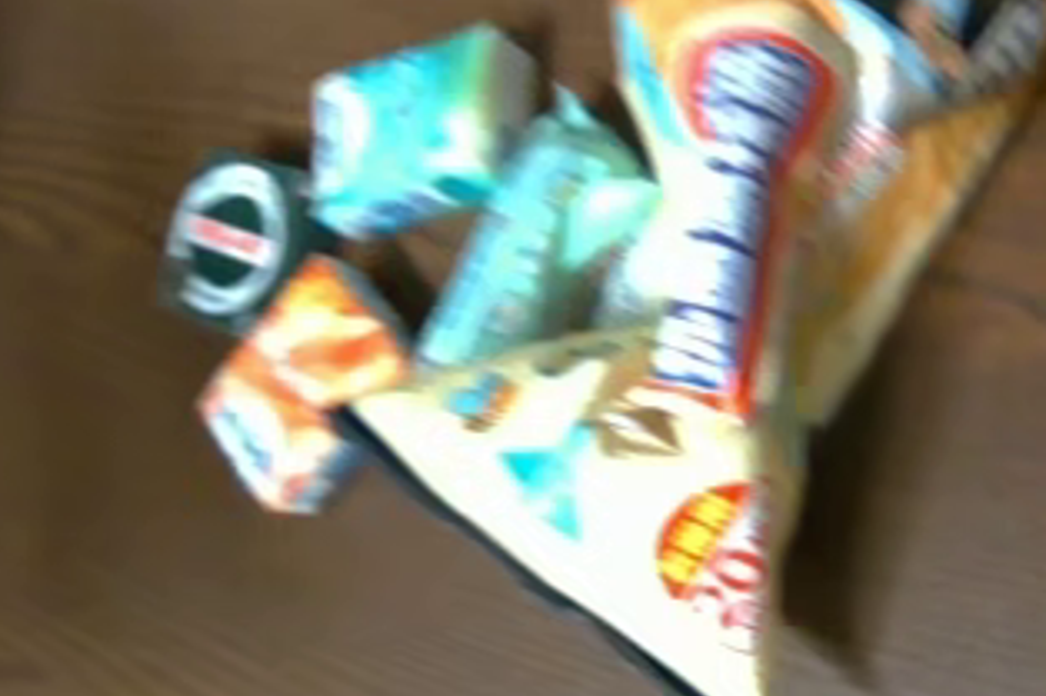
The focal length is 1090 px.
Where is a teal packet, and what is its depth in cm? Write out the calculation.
Pixel: (421, 111)
Edge pixels: (314, 169), (532, 96)
Size in pixels = √((532 - 314)² + (169 - 96)²) = 230 px
True size ≈ 7.8 cm
Depth = focal length · true size / size in pixels = 1090 · 7.8 / 230 = 37.0 cm
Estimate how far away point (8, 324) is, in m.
0.498
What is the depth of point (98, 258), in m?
0.470
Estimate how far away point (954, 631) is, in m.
0.270
